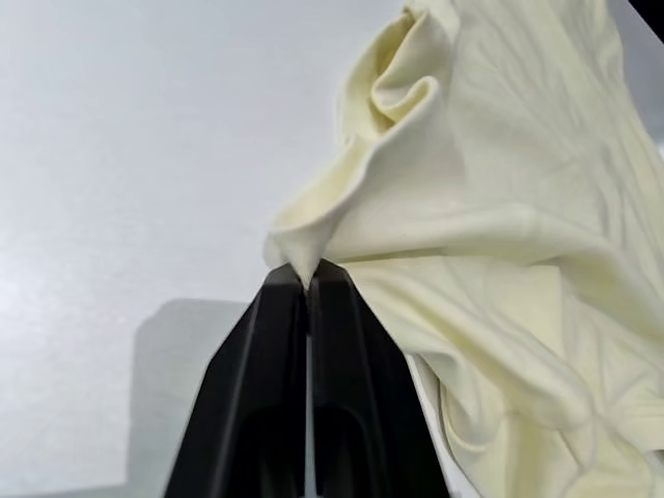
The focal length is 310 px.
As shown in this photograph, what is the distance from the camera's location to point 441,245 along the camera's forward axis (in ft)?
0.41

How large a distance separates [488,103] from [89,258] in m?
0.21

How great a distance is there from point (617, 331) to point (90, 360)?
9.85 inches

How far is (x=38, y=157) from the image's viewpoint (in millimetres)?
88

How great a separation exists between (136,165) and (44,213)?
28mm

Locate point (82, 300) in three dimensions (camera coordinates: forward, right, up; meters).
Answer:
(0.084, -0.066, -0.010)

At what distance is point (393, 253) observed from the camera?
11.5 cm

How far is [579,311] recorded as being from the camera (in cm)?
17.0

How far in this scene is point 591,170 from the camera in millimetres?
231

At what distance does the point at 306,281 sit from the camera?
0.264 ft

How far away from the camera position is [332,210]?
10.2 cm

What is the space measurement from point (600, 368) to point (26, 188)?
25.0cm

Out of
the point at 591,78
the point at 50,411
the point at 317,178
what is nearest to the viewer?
the point at 50,411

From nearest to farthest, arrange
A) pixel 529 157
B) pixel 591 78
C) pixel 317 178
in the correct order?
pixel 317 178 → pixel 529 157 → pixel 591 78

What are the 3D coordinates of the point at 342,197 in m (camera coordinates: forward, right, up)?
(0.102, 0.004, 0.021)

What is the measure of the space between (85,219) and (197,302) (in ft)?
0.13

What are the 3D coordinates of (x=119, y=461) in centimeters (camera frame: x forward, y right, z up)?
(7.9, -5.3, -5.0)

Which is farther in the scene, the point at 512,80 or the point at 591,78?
the point at 591,78

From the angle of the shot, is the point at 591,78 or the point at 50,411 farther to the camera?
the point at 591,78

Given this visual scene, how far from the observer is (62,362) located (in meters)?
0.08

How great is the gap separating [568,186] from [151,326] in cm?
24.4

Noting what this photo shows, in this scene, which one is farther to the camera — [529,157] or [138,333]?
[529,157]

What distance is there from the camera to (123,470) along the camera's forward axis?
7.9cm
